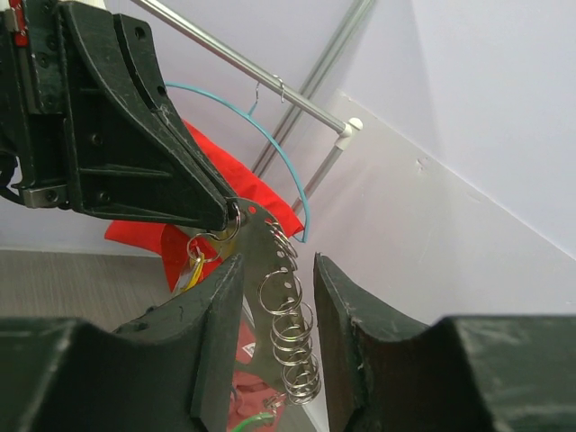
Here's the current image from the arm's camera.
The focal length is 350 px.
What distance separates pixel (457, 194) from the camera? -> The z-distance from the camera to pixel (457, 194) is 65.2 cm.
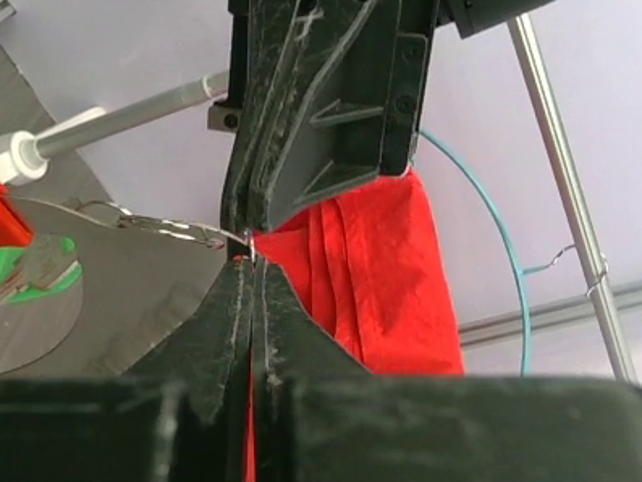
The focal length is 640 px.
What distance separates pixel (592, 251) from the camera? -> The z-distance from the camera to pixel (592, 251) is 63.1 cm.
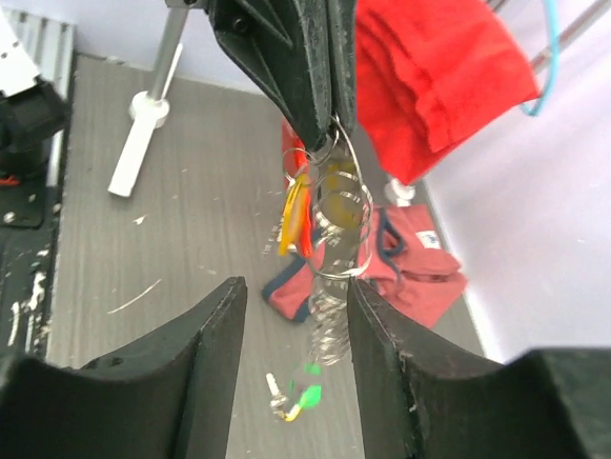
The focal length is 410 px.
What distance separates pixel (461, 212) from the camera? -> The z-distance from the camera to pixel (461, 212) is 86.4 cm.
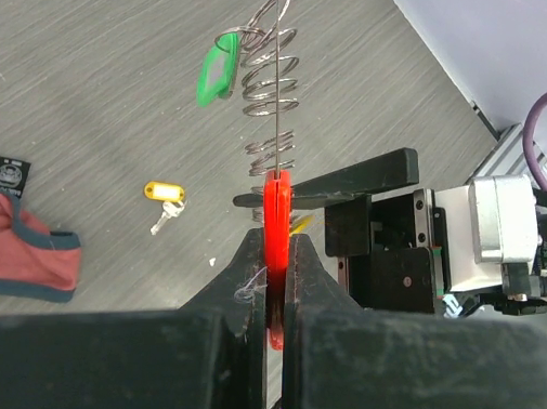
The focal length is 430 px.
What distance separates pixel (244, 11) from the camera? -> The z-distance from the camera to pixel (244, 11) is 60.0 cm.
